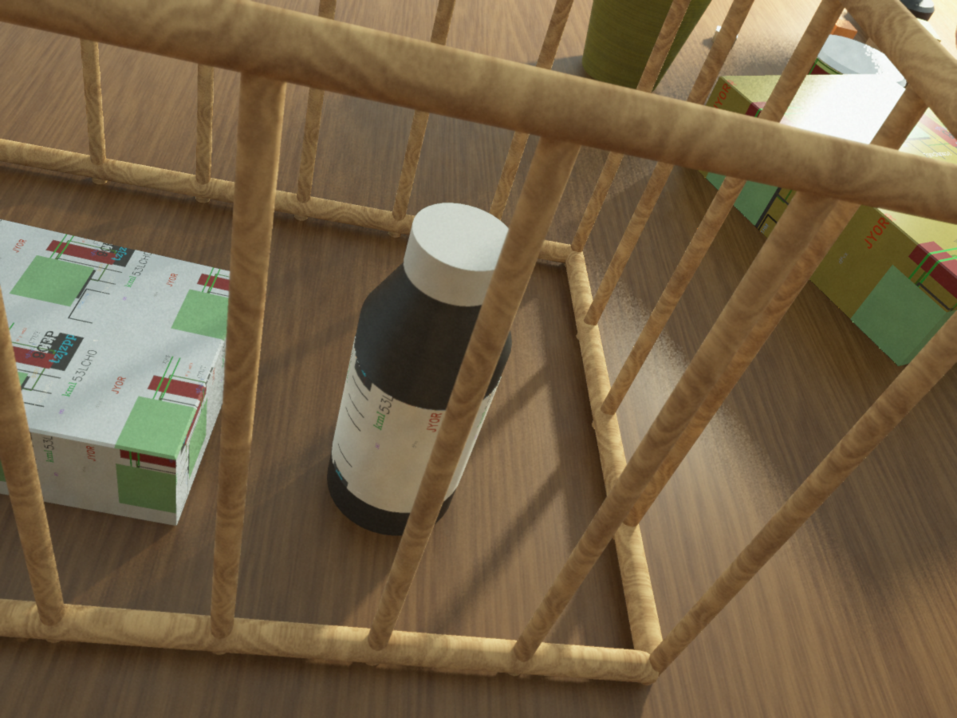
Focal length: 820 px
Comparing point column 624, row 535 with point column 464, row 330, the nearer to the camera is point column 464, row 330.
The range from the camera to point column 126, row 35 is 11.3 centimeters.
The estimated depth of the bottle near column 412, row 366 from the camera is 23.7 centimeters.
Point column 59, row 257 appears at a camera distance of 29.5 centimeters.
